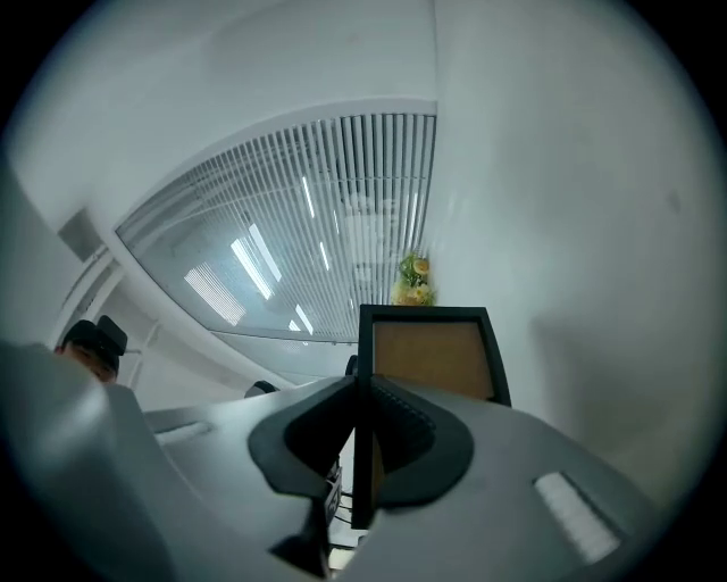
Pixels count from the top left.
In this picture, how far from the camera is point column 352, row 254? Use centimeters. Maybe 61.5 centimeters.
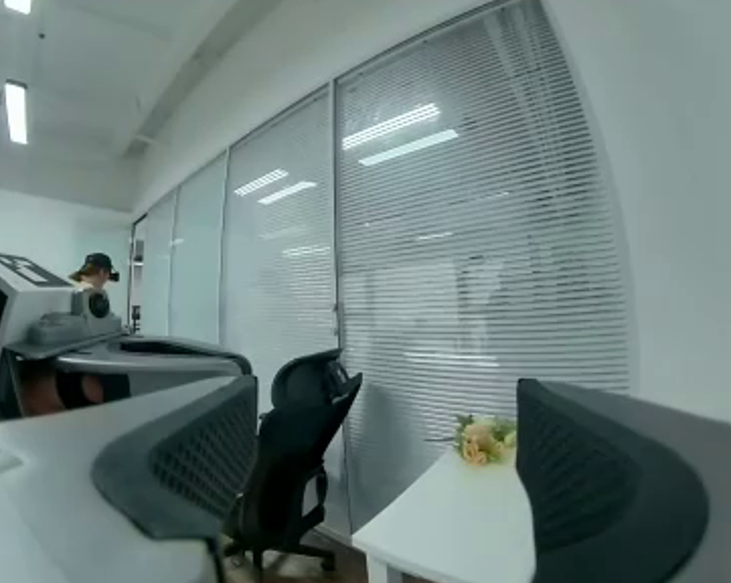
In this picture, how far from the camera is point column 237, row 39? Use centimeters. Maybe 221.2 centimeters.
